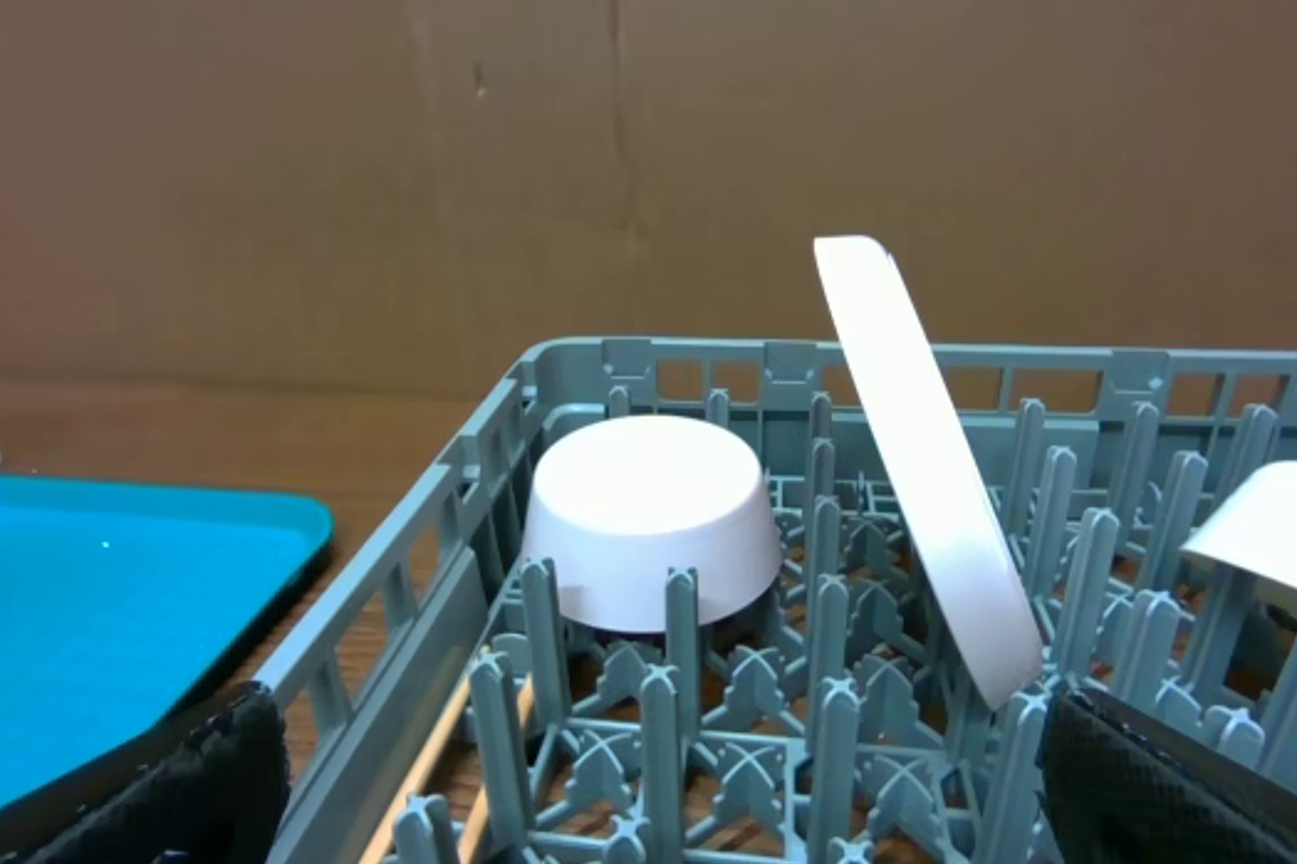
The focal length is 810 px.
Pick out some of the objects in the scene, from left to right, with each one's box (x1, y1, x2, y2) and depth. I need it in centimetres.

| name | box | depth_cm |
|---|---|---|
| white bowl | [522, 416, 780, 634] | 32.3 |
| white plate | [814, 238, 1042, 708] | 22.4 |

